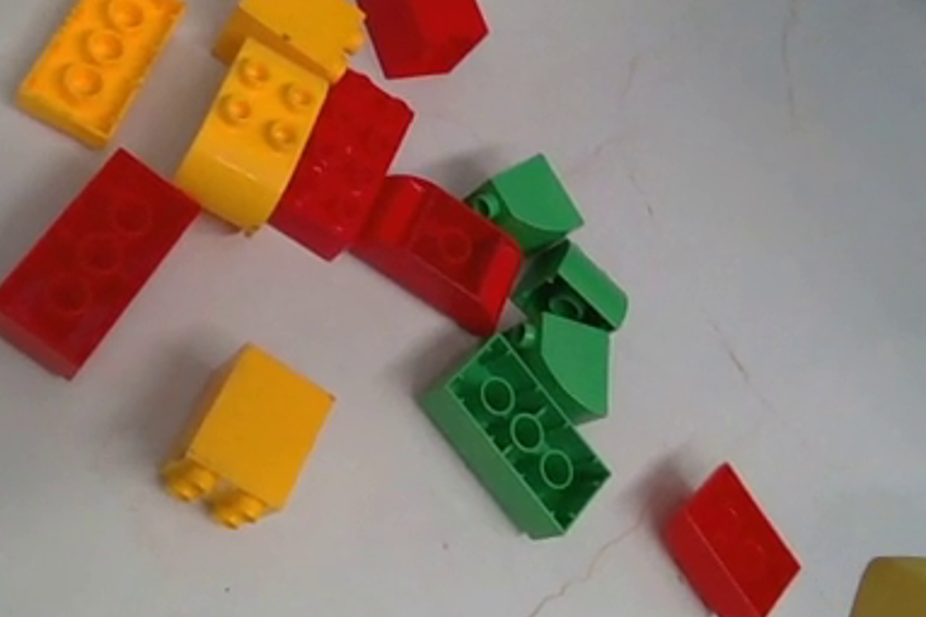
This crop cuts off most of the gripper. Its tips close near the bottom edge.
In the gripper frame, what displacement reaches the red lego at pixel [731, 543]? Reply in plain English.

Using the gripper's own axes, the move from the fingertips to the red lego at pixel [731, 543] is 131 mm to the right, 167 mm down and 193 mm forward.

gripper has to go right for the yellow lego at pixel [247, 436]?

No.

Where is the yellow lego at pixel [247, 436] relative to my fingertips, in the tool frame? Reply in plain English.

It's 33 mm to the left, 89 mm down and 150 mm forward.

